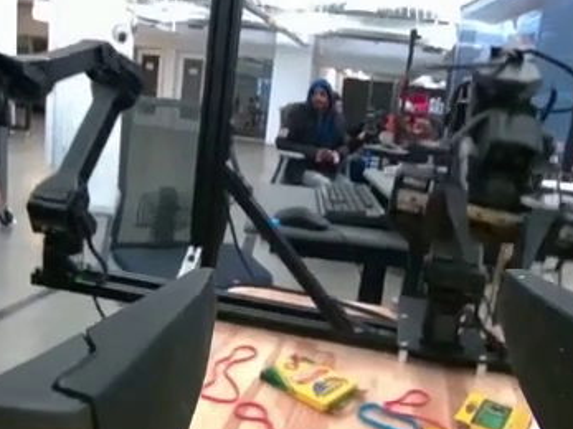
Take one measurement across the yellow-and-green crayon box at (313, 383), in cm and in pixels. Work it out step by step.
Physical size ≈ 10.5 cm
Edge pixels: (274, 364), (348, 401)
Size in pixels = sqrt((348 - 274)^2 + (401 - 364)^2) = 83 px
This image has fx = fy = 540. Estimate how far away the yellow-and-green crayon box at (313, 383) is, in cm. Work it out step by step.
Depth = focal length * physical size / size in pixels = 540 * 10.5 / 83 = 68.3 cm
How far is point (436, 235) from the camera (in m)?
0.490
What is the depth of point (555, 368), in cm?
8.6
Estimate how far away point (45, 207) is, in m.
0.818
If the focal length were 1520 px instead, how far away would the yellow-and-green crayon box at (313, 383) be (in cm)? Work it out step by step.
Depth = focal length * physical size / size in pixels = 1520 * 10.5 / 83 = 192.3 cm
